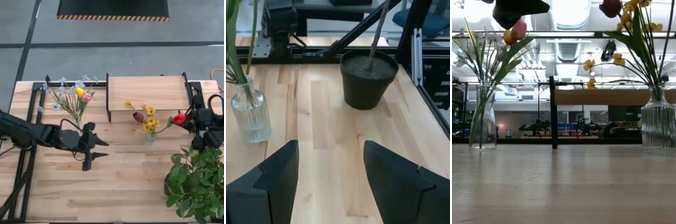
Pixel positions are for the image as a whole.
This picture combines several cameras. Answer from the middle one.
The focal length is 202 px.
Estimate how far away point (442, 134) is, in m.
0.416
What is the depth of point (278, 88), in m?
0.508
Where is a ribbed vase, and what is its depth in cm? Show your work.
Position in the image: (251, 115)
Edges: (235, 115), (266, 105)
Apparent size = √((266 − 235)² + (115 − 105)²) = 33 px
Physical size ≈ 5.6 cm
Distance from the camera = focal length × physical size ÷ apparent size = 202 × 5.6 ÷ 33 = 34.3 cm
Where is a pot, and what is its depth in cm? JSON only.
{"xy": [368, 78], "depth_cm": 39.4}
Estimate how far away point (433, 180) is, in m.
0.063
